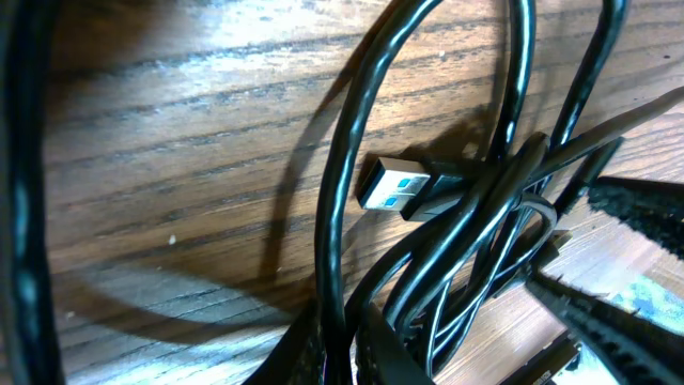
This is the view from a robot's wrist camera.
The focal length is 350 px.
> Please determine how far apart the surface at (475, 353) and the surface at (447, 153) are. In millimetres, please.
213 millimetres
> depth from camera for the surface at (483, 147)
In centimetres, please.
10 centimetres
